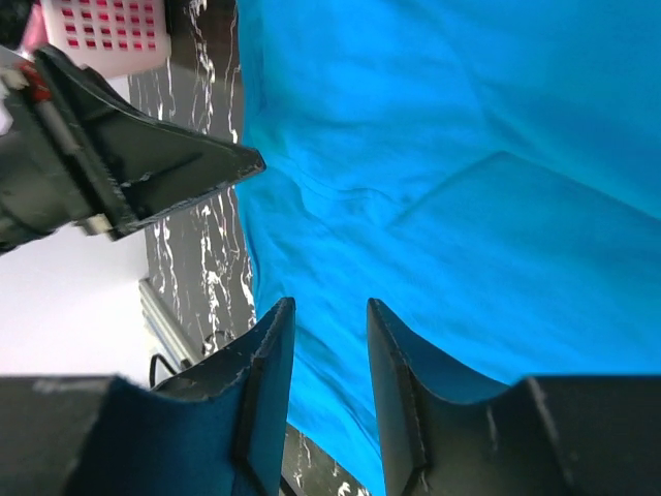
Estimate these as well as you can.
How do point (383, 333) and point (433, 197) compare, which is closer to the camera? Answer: Point (383, 333).
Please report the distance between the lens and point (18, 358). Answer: 67.6 cm.
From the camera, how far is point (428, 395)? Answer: 6.1 cm.
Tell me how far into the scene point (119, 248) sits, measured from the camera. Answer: 68.9 cm.
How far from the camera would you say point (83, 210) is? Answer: 20.9 cm.
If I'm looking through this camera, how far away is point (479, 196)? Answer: 18.0 cm.
